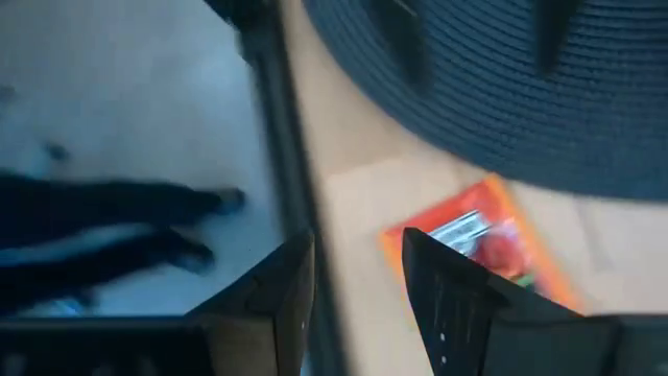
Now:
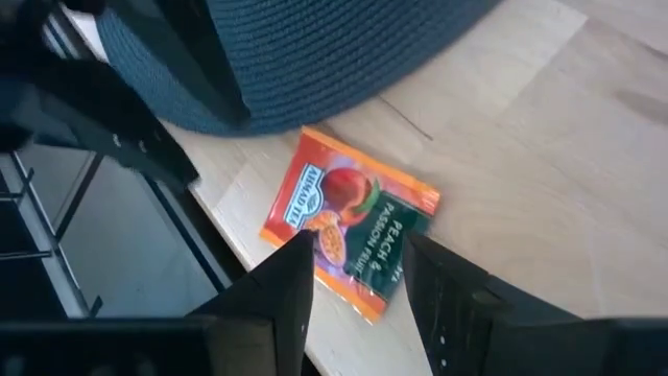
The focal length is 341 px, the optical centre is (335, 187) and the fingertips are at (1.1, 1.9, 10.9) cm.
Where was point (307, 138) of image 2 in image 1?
[487, 188]
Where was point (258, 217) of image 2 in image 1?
[379, 218]
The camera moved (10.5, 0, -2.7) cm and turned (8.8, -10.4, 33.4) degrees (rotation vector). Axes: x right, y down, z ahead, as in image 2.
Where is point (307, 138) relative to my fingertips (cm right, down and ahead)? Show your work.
Match in image 1: (487, 188)
Lens distortion: small
With the camera's turn undone = (487, 188) rotated by (-8.8, 10.4, -33.4) degrees = (551, 130)
Shift in x = 551 − 307 = 244 px
Pixels from centre = 551 − 335 = 216 px
Depth = (focal length × move right − pixels from centre × move ahead) ÷ shift = (341 × 10.5 − 216 × (-2.7)) ÷ 244 = (3580.5 − (-583.2)) ÷ 244 = 4163.7 ÷ 244 = 17.1 cm
Right of the camera = (x − centre x) × depth ÷ focal length = (307 − 335) × 17.1 ÷ 341 = -1.4 cm
Down from the camera = (y − centre y) × depth ÷ focal length = (138 − 187) × 17.1 ÷ 341 = -2.5 cm
Offset = (right, down, depth) − fingertips = (-1.4, -2.5, 17.1) − (1.1, 1.9, 10.9) = (-2.5, -4.4, 6.2) cm
Between the fingers? no
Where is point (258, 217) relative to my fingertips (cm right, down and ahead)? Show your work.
Match in image 1: (379, 218)
Lens distortion: small
With the camera's turn undone = (379, 218) rotated by (-8.8, 10.4, -33.4) degrees = (468, 222)
Shift in x = 468 − 258 = 210 px
Pixels from centre = 468 − 335 = 133 px
Depth = (focal length × move right − pixels from centre × move ahead) ÷ shift = (341 × 10.5 − 133 × (-2.7)) ÷ 210 = (3580.5 − (-359.1)) ÷ 210 = 3939.6 ÷ 210 = 18.8 cm
Right of the camera = (x − centre x) × depth ÷ focal length = (258 − 335) × 18.8 ÷ 341 = -4.2 cm
Down from the camera = (y − centre y) × depth ÷ focal length = (217 − 187) × 18.8 ÷ 341 = 1.7 cm
Offset = (right, down, depth) − fingertips = (-4.2, 1.7, 18.8) − (1.1, 1.9, 10.9) = (-5.3, -0.2, 7.9) cm
Between the fingers? no
